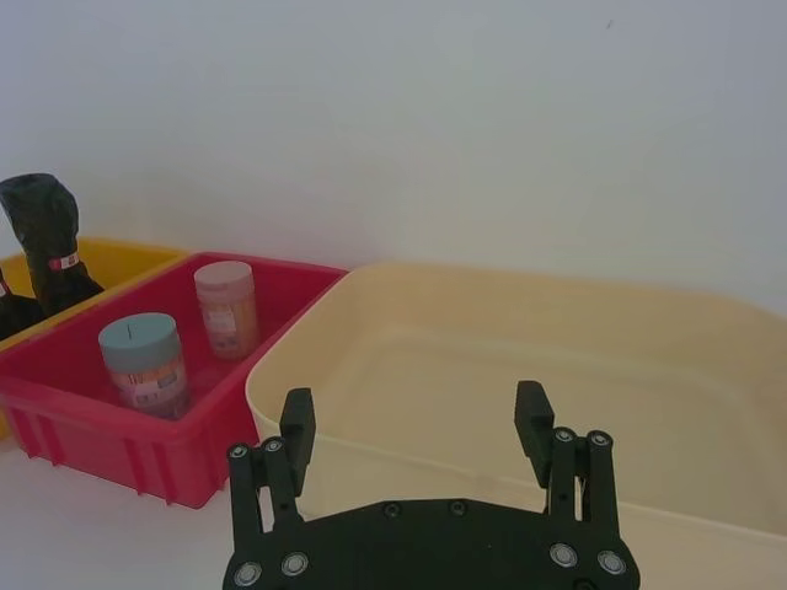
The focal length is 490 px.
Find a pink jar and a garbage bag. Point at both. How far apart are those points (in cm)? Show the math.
Pink jar: pixel (225, 283), depth ≈ 41.3 cm
Garbage bag: pixel (39, 205), depth ≈ 40.4 cm
Offset in the image plane ≈ 16.8 cm
Depth offset = 41.3 − 40.4 = 0.9 cm
Distance = √(offset in the image plane² + depth offset²) = √(16.8² + 0.9²) = 16.8 cm
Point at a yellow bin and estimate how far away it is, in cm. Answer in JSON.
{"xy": [118, 264], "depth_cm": 54.1}
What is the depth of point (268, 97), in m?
0.443
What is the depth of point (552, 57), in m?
0.361
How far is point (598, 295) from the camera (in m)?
0.421
